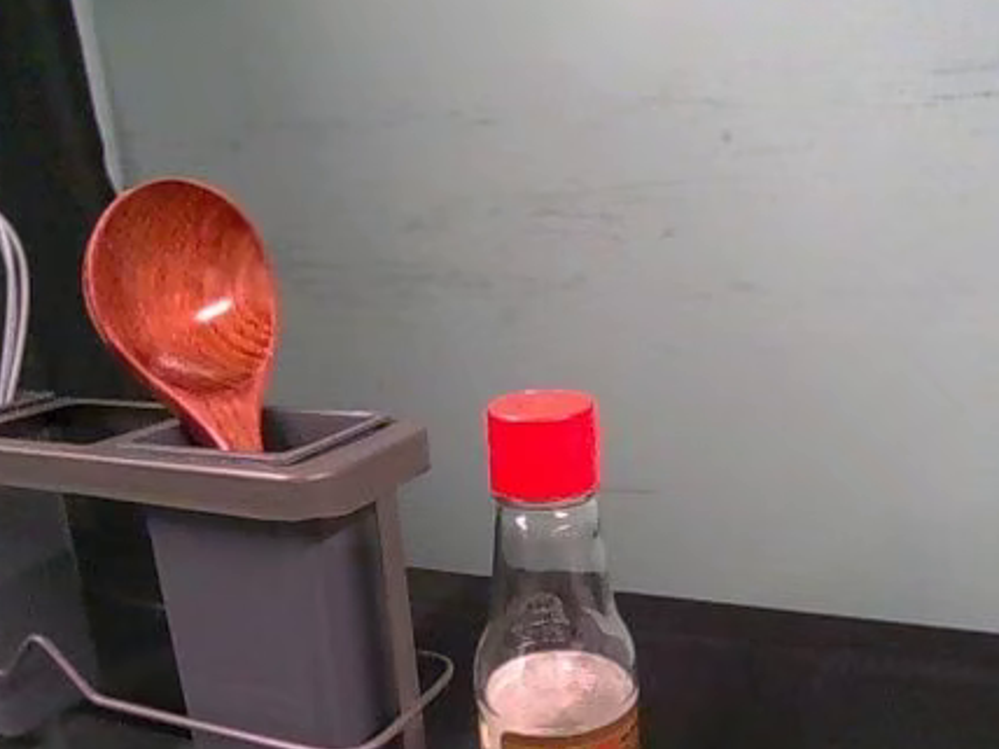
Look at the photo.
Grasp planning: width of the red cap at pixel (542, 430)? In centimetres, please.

2.7

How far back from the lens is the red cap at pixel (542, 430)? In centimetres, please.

22.8

